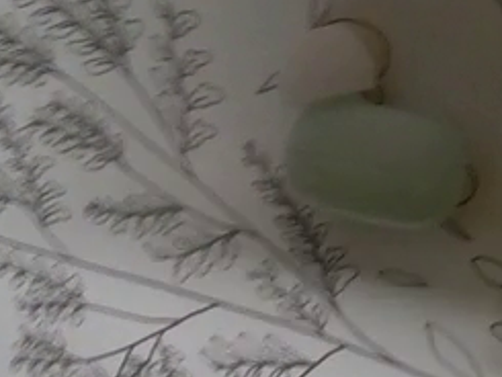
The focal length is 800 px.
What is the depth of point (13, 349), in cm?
14.8
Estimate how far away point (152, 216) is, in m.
0.123
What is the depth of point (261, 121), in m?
0.110
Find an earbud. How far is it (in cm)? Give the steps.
Location: (335, 60)
Endpoints: (284, 70), (388, 48)
Size in pixels = √((388 - 284)² + (70 - 48)²) = 106 px
Real size ≈ 1.4 cm
Depth = focal length × real size / size in pixels = 800 × 1.4 / 106 = 10.6 cm
